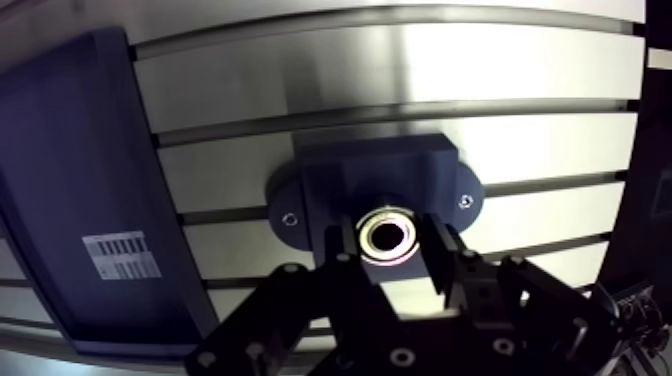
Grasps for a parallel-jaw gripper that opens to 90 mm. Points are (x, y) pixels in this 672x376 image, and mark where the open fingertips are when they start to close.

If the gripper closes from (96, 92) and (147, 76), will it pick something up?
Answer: Yes

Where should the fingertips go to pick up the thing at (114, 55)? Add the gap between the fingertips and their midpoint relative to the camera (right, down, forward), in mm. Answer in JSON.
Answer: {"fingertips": [[98, 103], [150, 96]], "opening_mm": 32, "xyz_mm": [-100, -46, 171]}

